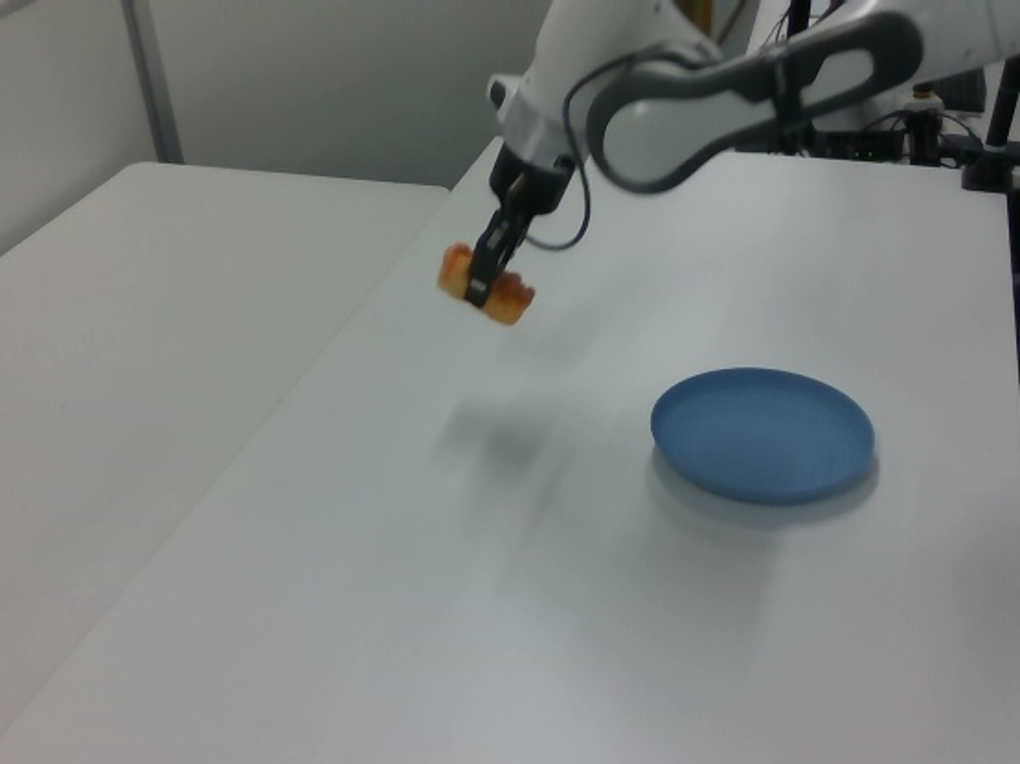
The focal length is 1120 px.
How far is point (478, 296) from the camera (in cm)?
116.9
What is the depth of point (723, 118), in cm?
88.7
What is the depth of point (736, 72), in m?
0.871
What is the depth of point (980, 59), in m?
0.861
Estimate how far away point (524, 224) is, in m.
1.119
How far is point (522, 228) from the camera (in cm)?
111.9
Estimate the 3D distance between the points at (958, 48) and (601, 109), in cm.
27.0
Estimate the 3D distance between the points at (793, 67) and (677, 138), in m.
0.100
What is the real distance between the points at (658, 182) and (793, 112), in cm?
11.6
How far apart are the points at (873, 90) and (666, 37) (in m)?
0.191
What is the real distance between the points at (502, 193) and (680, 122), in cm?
23.4
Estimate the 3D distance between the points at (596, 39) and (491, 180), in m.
0.184
